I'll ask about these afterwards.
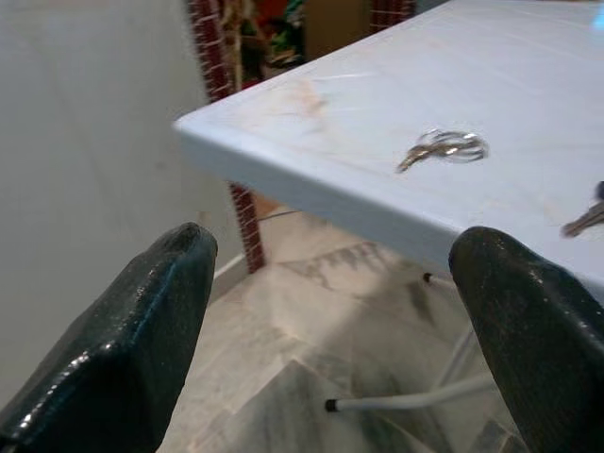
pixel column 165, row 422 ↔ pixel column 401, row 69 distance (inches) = 19.8
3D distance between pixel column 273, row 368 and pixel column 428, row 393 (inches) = 15.4
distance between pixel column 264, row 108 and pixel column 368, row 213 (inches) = 7.7
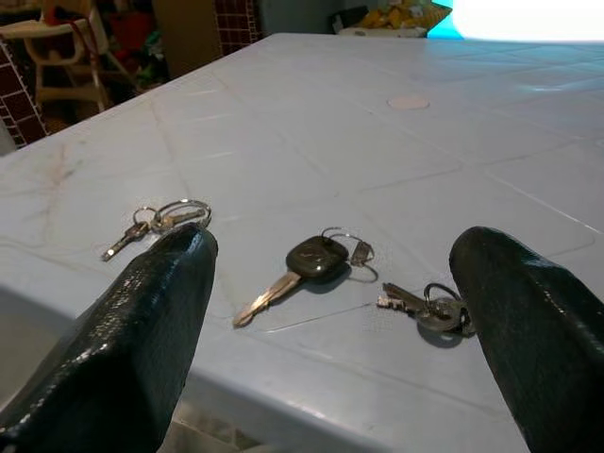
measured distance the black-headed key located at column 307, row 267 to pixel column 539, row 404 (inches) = 6.1
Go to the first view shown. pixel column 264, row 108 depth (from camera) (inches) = 16.1
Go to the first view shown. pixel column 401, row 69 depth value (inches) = 19.3
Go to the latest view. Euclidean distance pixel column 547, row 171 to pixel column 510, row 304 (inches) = 10.6
